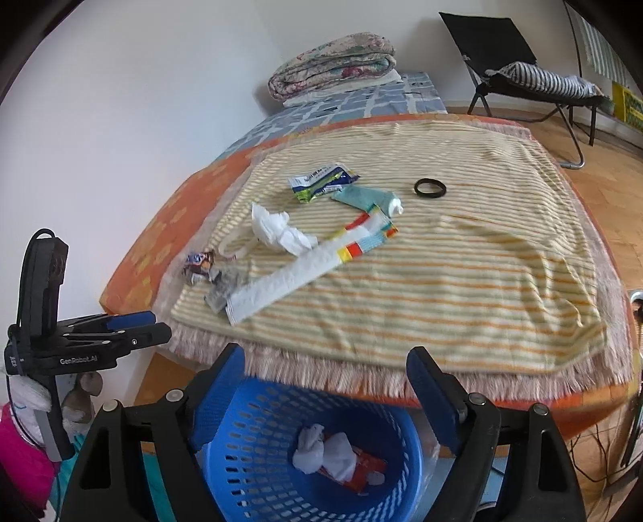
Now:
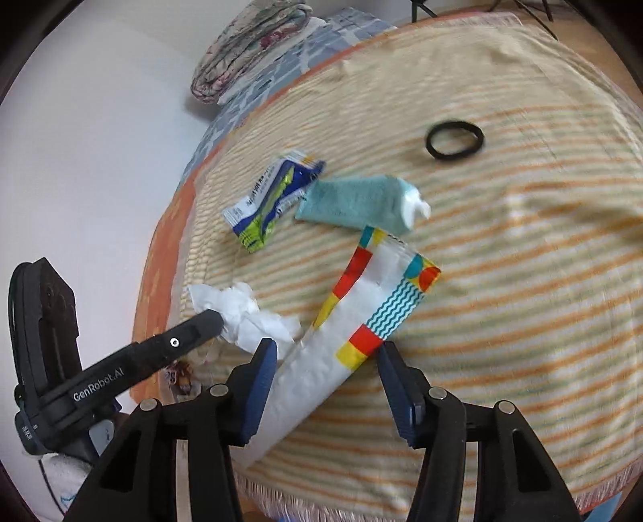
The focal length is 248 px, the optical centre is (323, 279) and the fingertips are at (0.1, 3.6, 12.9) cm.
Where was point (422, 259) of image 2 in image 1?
[390, 223]
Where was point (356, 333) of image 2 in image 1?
[351, 245]
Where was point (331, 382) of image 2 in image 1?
[329, 264]
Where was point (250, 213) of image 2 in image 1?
[306, 185]
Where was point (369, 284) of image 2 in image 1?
[364, 228]
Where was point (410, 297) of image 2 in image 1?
[380, 239]
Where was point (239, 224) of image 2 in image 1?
[297, 187]
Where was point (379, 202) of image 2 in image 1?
[380, 202]
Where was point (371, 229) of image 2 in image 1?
[373, 205]
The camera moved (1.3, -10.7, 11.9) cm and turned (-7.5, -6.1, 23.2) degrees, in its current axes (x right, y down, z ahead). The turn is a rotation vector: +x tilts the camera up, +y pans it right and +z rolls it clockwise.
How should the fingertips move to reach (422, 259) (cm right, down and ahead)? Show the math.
Match in image 1: (390, 223)
Lens distortion: small
Corrected for the turn = (390, 223) rotated by (7.5, 6.1, -23.2) degrees = (386, 157)
Disparity in y = 157 - 259 = -102 px
Pixels from centre = 157 - 279 = -122 px
Depth = (focal length * move down - pixels from centre * move ahead) / disparity = (248 * (-10.7) - (-122) * 11.9) / (-102) = (-2653.6 - (-1451.8)) / (-102) = -1201.8 / (-102) = 11.8 cm
Right of the camera ≈ 5.0 cm
Down from the camera ≈ -1.0 cm
Offset = (right, down, depth) - fingertips = (5.0, -1.0, 11.8) - (0.1, 3.6, 12.9) = (4.9, -4.6, -1.1) cm
Between the fingers? no
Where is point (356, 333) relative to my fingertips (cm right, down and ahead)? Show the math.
Match in image 1: (351, 245)
Lens distortion: small
Corrected for the turn = (351, 245) rotated by (7.5, 6.1, -23.2) degrees = (356, 197)
Disparity in y = 197 - 333 = -136 px
Pixels from centre = 197 - 279 = -82 px
Depth = (focal length * move down - pixels from centre * move ahead) / disparity = (248 * (-10.7) - (-82) * 11.9) / (-136) = (-2653.6 - (-975.8)) / (-136) = -1677.8 / (-136) = 12.3 cm
Right of the camera = (x - centre x) * depth / focal length = (356 - 323) * 12.3 / 248 = 1.6 cm
Down from the camera = (y - centre y) * depth / focal length = (333 - 279) * 12.3 / 248 = 2.7 cm
Offset = (right, down, depth) - fingertips = (1.6, 2.7, 12.3) - (0.1, 3.6, 12.9) = (1.5, -0.9, -0.6) cm
Between the fingers? maybe
